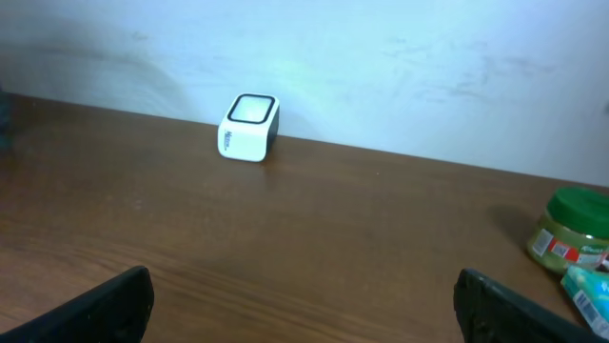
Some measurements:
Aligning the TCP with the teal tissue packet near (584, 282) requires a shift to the right.
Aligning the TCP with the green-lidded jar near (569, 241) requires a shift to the right.
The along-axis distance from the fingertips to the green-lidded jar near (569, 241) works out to 7.8 inches.
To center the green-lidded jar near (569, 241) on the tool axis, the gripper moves 11.3 inches to the right and 5.4 inches down.
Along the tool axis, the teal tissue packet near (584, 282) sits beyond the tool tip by 6.4 inches.
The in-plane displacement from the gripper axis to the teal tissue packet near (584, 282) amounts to 11.1 inches to the right and 6.2 inches down.
